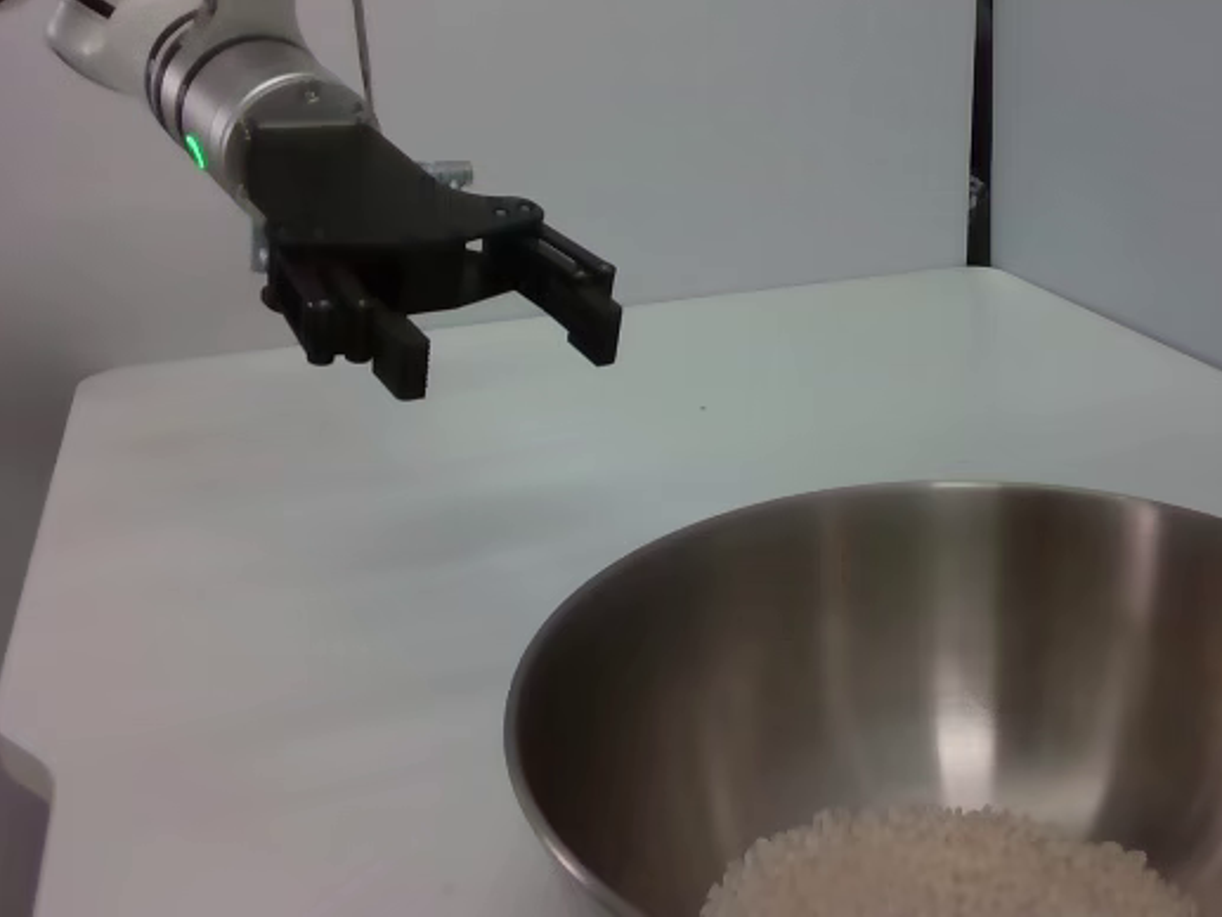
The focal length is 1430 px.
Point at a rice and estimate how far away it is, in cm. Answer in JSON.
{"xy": [949, 866], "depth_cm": 38.4}
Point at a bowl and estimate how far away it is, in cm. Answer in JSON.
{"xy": [925, 610], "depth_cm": 42.6}
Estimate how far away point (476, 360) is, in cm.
84.9
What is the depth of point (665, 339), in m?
0.885
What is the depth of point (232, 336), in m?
0.869
